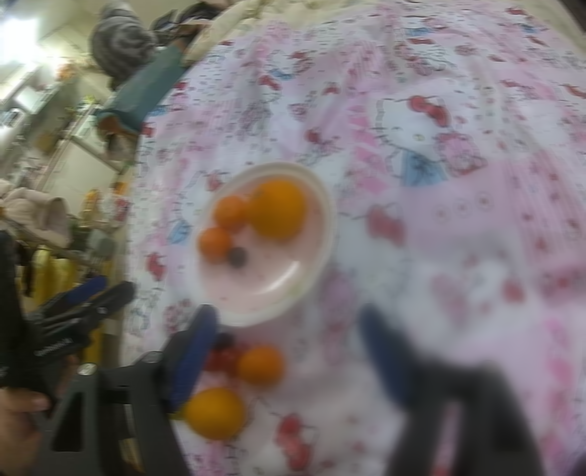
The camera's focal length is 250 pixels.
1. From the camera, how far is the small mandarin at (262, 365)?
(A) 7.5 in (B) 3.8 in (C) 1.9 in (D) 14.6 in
(A) 7.5 in
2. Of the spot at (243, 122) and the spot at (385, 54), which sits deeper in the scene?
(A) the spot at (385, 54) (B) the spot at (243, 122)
(B) the spot at (243, 122)
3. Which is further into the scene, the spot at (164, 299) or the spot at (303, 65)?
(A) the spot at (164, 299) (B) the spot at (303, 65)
(B) the spot at (303, 65)
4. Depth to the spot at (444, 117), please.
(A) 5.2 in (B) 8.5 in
(B) 8.5 in
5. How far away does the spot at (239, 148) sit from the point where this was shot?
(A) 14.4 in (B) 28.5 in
(A) 14.4 in
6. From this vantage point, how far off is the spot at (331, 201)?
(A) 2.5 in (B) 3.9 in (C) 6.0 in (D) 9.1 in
(D) 9.1 in
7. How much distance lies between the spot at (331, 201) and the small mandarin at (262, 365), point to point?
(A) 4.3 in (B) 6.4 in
(B) 6.4 in
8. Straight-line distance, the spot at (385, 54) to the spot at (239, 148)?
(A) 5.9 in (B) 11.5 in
(B) 11.5 in
